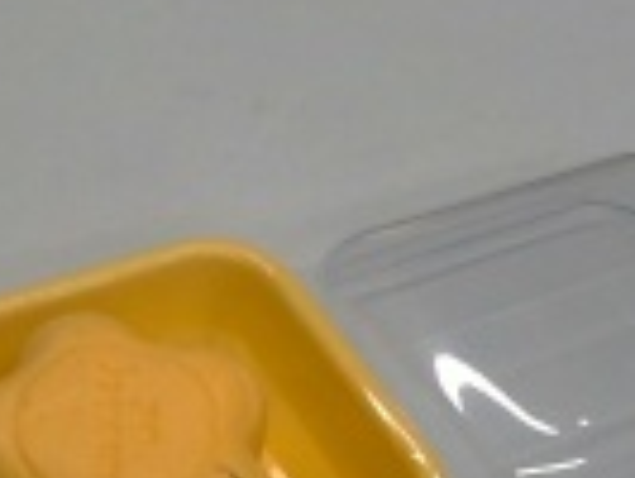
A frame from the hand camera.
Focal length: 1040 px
Input: How much farther off is the tray located at column 355, row 437 than the flower-shaped orange soap located at column 112, row 470? A rough figure will do.
Output: roughly 4 centimetres
Input: I'm checking: the spot at column 145, row 394 further than 10 centimetres from the camera? (Y/N)
Output: Y
Input: What margin of depth does the spot at column 131, row 317 have over the spot at column 50, row 332? A rough figure will do.
Output: roughly 3 centimetres
Input: How far from the camera would you say the spot at column 446, row 112 is? A rough figure will do.
Output: roughly 36 centimetres
Input: How far is the spot at column 78, row 2 from the spot at column 336, row 265? A rough figure will do.
Output: roughly 14 centimetres
Input: the depth at the spot at column 336, row 265? A rough figure will do.
Output: roughly 29 centimetres
Input: Depth estimate for the spot at column 484, row 236, please. A rough figure will do.
Output: roughly 32 centimetres
Input: What's the depth of the spot at column 78, row 2 in this frame? A rough figure will do.
Output: roughly 36 centimetres
